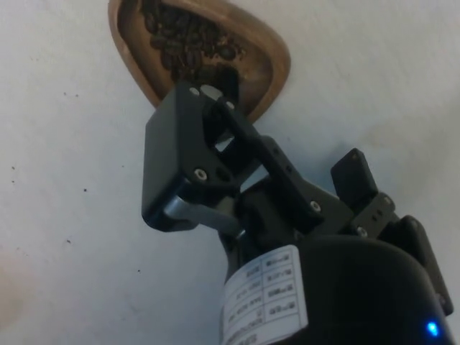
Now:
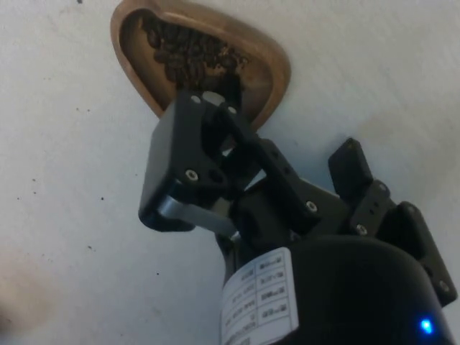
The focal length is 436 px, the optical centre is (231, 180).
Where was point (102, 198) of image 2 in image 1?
[85, 190]
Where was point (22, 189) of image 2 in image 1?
[0, 177]
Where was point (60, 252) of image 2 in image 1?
[36, 246]
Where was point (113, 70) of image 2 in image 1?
[105, 54]
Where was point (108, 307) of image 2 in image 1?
[84, 305]
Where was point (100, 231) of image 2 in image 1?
[80, 225]
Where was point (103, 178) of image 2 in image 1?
[87, 168]
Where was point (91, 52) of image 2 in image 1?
[84, 34]
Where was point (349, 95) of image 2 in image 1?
[346, 93]
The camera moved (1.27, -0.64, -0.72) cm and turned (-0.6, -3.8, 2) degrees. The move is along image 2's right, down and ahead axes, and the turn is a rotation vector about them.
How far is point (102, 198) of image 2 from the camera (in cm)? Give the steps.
In image 1: (85, 190)
Lens distortion: small
Without the rotation = (85, 190) rotated by (0.6, 3.8, -2) degrees = (117, 190)
Disparity in x = 117 - 102 = 15 px
Pixels from centre = 117 - 231 = -114 px
Depth = (focal length * move right - pixels from centre * move ahead) / disparity = (436 * 1.27 - (-114) * (-0.72)) / 15 = (553.72 - 82.08) / 15 = 471.64 / 15 = 31.4 cm
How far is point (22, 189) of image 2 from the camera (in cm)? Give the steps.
In image 1: (0, 177)
Lens distortion: small
Without the rotation = (0, 177) rotated by (0.6, 3.8, -2) degrees = (36, 180)
Disparity in x = 36 - 22 = 14 px
Pixels from centre = 36 - 231 = -195 px
Depth = (focal length * move right - pixels from centre * move ahead) / disparity = (436 * 1.27 - (-195) * (-0.72)) / 14 = (553.72 - 140.4) / 14 = 413.32 / 14 = 29.5 cm
